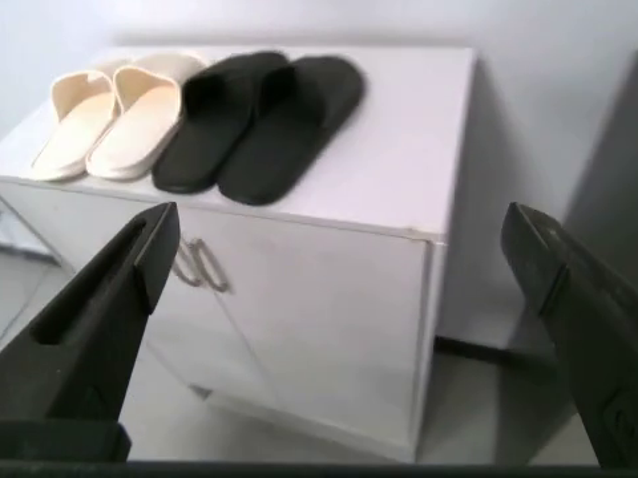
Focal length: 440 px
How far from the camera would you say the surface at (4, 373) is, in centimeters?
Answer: About 6.9 cm.
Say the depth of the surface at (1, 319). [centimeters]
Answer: About 131.8 cm.
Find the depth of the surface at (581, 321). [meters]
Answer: That's 0.092 m.
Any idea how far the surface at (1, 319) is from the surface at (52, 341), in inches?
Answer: I get 61.7 in.
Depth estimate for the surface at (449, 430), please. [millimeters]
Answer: The surface at (449, 430) sits about 1061 mm away.
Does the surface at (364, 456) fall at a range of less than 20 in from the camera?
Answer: nope
